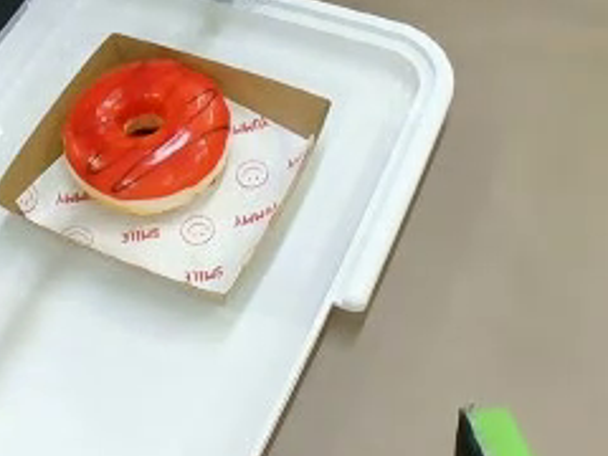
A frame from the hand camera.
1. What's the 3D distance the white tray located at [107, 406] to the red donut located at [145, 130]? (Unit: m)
0.149
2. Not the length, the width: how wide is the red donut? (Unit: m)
0.090
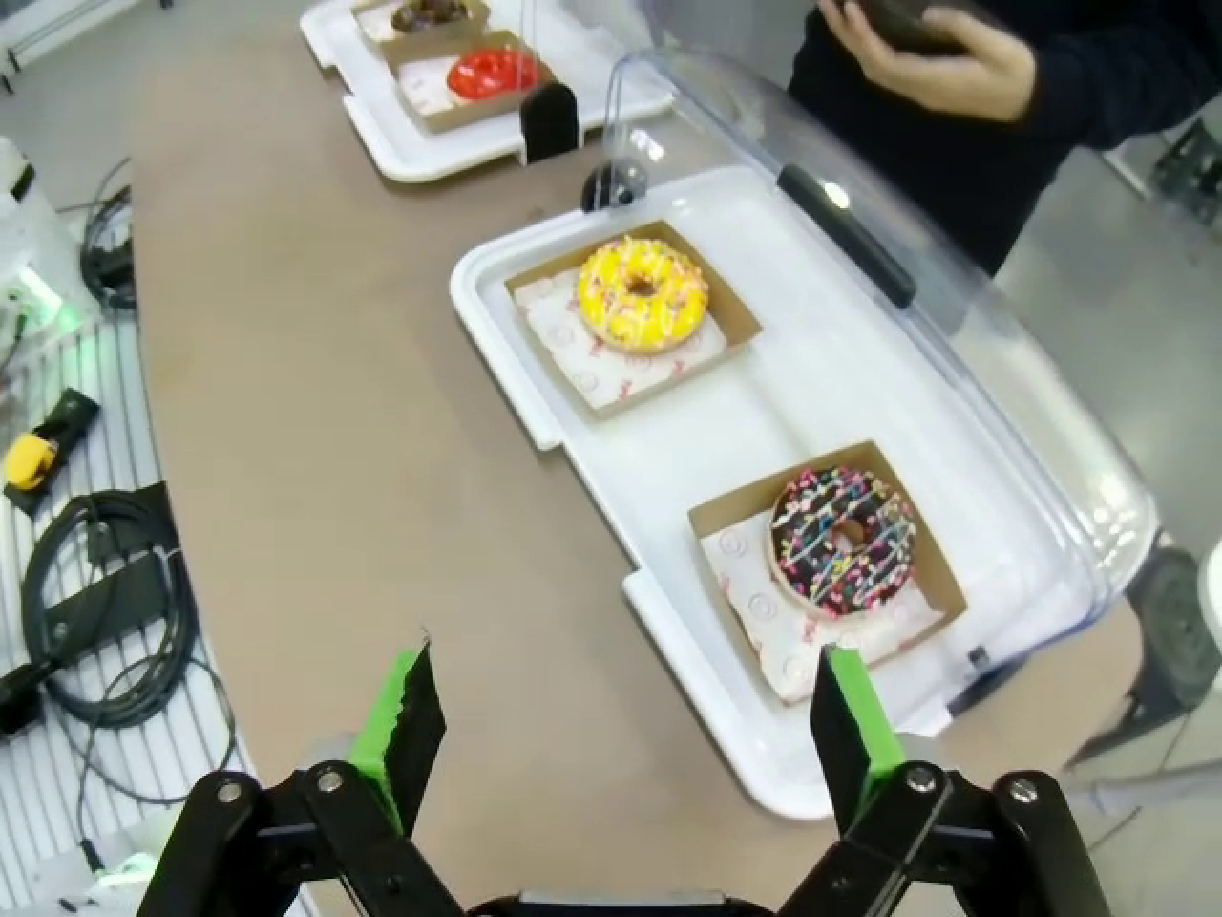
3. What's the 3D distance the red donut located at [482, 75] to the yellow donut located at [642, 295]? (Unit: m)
0.318
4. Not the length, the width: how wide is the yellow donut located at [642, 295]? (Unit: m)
0.092
